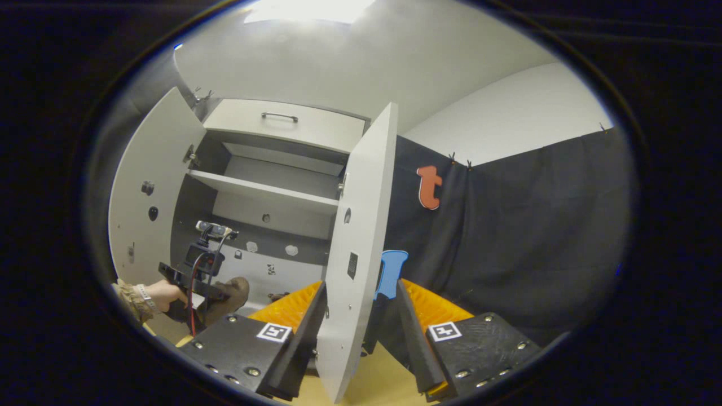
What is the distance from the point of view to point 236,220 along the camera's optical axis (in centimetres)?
61.4

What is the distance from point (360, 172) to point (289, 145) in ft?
0.945

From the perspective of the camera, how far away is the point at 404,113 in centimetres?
238.8

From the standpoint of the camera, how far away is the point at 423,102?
2.100 metres

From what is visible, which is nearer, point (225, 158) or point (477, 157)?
point (225, 158)

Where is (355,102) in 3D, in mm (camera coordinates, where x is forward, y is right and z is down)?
(2232, -90, -1720)

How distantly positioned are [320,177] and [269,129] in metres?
0.354

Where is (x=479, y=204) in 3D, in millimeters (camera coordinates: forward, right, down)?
(931, 711, -13)

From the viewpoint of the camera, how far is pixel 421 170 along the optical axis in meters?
0.941

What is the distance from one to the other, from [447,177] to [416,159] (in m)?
0.237

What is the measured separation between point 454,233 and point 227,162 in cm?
121.8

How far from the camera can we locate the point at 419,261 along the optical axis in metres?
0.835

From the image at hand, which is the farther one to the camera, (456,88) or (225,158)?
(456,88)

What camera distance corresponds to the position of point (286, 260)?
25.58 inches

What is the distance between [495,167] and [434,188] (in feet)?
1.571

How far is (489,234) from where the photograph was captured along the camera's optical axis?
31.58 inches

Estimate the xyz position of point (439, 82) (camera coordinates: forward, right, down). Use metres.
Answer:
(1.649, 0.990, -1.807)

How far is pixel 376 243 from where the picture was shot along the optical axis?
19.6 cm

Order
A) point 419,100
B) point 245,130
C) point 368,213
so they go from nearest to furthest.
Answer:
1. point 368,213
2. point 245,130
3. point 419,100

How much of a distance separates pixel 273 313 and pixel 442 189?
1.051 metres

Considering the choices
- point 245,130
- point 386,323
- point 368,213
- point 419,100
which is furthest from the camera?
point 419,100

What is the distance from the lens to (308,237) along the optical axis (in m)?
0.699

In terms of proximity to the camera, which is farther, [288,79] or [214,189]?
[288,79]
